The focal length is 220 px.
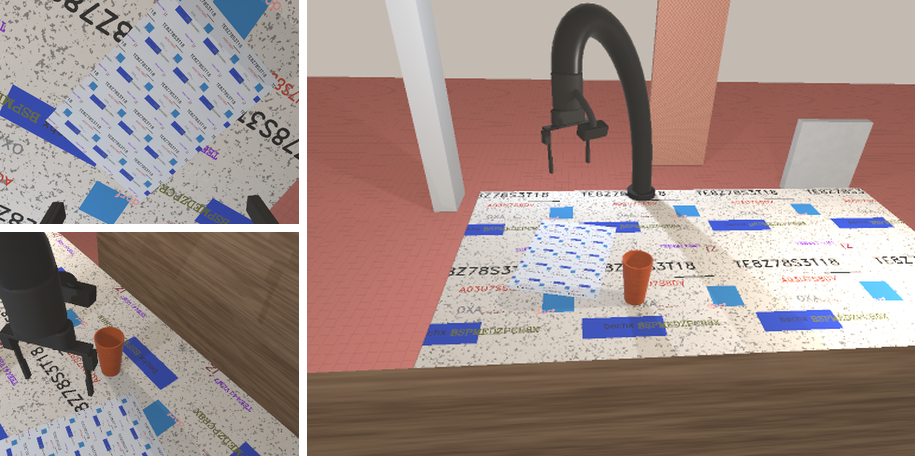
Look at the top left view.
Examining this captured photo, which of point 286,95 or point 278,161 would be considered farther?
point 278,161

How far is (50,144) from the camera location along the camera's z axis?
355 mm

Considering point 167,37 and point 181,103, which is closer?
point 167,37

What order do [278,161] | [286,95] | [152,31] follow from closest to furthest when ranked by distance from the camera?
[152,31]
[286,95]
[278,161]

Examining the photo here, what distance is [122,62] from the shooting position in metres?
0.32

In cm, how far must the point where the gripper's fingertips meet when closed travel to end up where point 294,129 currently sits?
33.2

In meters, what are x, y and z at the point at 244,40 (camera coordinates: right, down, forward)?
(0.137, -0.102, 0.316)

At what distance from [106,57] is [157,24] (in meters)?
0.09

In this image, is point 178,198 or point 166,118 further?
point 178,198

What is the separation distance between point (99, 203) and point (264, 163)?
0.951ft

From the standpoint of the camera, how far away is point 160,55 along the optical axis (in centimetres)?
32.0

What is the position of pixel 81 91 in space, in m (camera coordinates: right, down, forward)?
(-0.103, -0.031, 0.333)

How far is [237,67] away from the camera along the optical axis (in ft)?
1.07

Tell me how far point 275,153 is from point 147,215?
0.803 ft

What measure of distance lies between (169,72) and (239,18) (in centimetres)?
12.2

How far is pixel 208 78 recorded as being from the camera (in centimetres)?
33.0

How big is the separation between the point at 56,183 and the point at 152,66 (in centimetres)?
25.4

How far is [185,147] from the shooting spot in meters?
0.36

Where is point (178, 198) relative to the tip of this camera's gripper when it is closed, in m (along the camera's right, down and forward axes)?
(0.048, 0.104, 0.272)

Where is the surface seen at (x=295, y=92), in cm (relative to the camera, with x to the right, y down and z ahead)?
(22.4, -3.0, 33.7)

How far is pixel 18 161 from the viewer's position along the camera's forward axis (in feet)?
1.19

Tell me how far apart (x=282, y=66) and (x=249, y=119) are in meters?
0.09

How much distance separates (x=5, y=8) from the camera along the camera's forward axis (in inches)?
11.89

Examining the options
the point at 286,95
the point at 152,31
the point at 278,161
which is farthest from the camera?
the point at 278,161

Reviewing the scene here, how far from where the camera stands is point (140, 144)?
0.36m

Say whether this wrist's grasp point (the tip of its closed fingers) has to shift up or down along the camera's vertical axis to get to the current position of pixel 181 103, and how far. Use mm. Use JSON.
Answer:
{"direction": "up", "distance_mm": 62}
